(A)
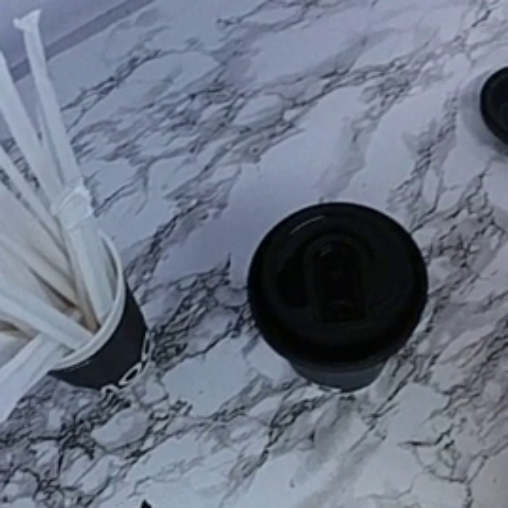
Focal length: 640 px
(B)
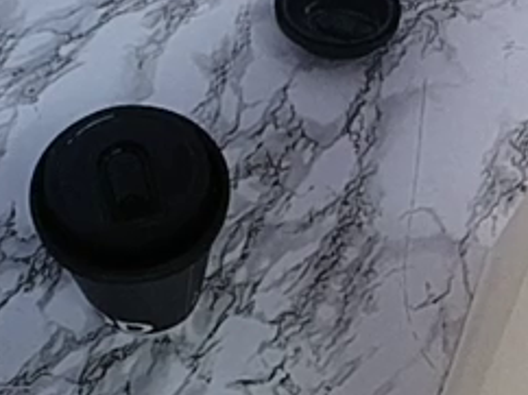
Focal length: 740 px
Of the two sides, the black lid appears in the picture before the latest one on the right.
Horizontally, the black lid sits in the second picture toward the left.
